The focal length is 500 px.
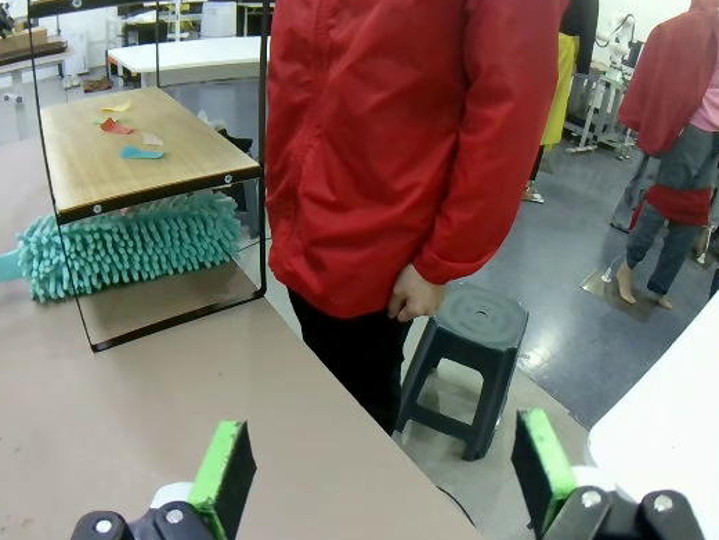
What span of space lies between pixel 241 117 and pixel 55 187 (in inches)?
101.67

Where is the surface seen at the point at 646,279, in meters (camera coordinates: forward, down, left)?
(2.410, 0.040, -1.567)

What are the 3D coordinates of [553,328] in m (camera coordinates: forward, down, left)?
(1.979, 0.244, -0.819)

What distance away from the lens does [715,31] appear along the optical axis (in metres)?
1.557

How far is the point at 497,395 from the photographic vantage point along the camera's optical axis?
50.18 inches

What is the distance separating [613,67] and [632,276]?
263.3cm

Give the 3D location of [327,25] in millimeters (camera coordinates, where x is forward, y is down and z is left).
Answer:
(549, -294, 39)

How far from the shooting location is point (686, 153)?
1793 mm

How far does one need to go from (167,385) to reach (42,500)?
16.7 centimetres

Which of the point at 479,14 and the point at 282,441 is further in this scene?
the point at 479,14

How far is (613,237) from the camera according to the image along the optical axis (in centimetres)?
276.6

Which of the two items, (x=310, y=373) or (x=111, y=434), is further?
(x=310, y=373)

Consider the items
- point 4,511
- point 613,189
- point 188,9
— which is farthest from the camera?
point 188,9

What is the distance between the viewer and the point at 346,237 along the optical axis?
621 millimetres

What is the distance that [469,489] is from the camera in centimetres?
127.2

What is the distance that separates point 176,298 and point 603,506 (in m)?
0.538

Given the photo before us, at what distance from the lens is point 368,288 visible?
0.661 meters

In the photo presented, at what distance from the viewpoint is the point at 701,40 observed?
1587 millimetres

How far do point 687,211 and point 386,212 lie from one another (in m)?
1.946

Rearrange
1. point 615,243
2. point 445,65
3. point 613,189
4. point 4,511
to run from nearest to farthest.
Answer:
point 4,511 < point 445,65 < point 615,243 < point 613,189

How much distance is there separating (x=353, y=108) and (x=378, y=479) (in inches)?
15.16

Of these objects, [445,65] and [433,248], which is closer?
[445,65]

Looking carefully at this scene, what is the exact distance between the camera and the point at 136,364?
459mm
